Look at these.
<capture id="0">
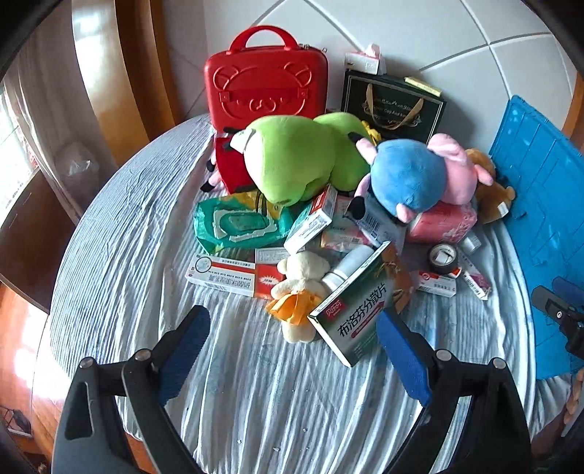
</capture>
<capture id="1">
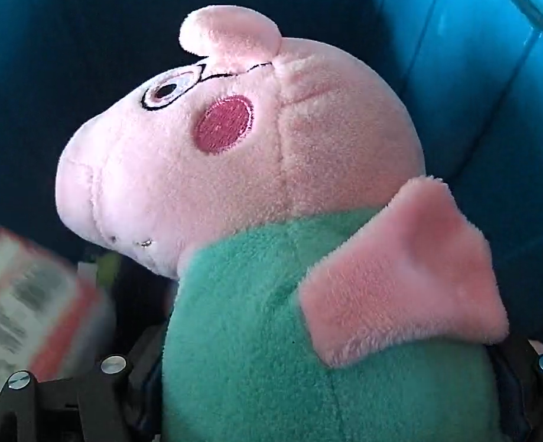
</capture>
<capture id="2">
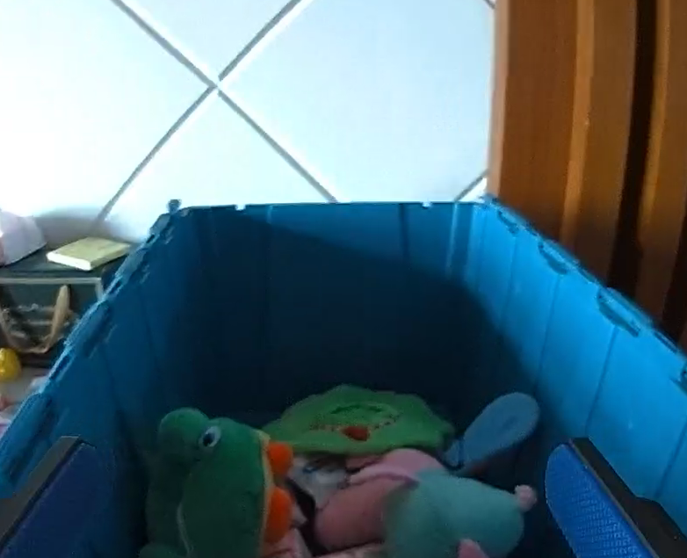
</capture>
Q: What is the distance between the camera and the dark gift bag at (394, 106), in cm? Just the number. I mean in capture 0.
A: 45.0
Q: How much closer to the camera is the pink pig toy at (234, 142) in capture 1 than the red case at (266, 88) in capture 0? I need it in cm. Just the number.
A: 31.5
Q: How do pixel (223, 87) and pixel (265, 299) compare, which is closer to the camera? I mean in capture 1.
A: pixel (265, 299)
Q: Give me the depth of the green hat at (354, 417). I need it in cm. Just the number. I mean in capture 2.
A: 56.2
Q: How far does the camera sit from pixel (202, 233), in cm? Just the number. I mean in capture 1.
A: 9.4
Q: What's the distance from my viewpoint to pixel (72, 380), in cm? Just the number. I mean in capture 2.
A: 29.3
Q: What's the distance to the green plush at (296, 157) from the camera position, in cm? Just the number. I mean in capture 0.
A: 26.1
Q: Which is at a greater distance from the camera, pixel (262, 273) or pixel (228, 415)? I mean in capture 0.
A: pixel (262, 273)
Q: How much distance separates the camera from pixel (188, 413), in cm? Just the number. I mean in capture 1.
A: 7.5
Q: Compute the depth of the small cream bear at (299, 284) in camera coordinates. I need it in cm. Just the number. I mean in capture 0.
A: 26.1
